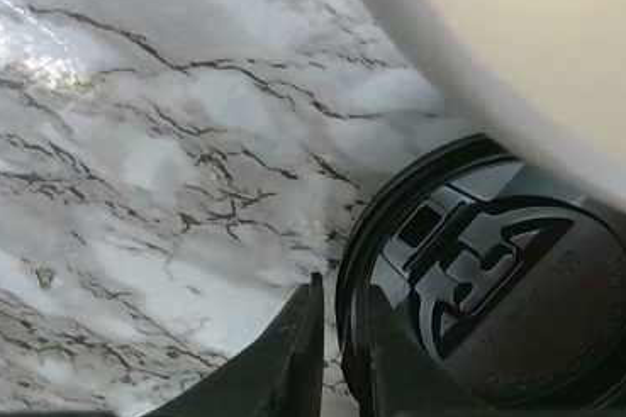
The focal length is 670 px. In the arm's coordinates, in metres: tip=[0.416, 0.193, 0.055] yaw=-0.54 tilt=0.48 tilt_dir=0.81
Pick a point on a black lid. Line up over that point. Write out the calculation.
Black lid: at (542, 295)
Where the gripper would land: (333, 254)
Error right in the image ~ 0.052 m
Error up in the image ~ -0.012 m
Image right, in the arm's axes = (cos(yaw), sin(yaw)) = (cos(-0.54), sin(-0.54)) = (0.858, -0.514)
Image up, in the arm's axes = (-sin(yaw), cos(yaw)) = (0.514, 0.858)
Move = error right * image right + error up * image up = 0.052 * (0.858, -0.514) + (-0.012) * (0.514, 0.858) = (0.038, -0.037) m
New position = tip + move = (0.416, 0.193) + (0.038, -0.037) = (0.454, 0.156) m
Distance to move = sqrt(0.038**2 + (-0.037)**2) = 0.053 m
Lined up to begin with (within 0.02 m)? 0.053 >= 0.02, so no
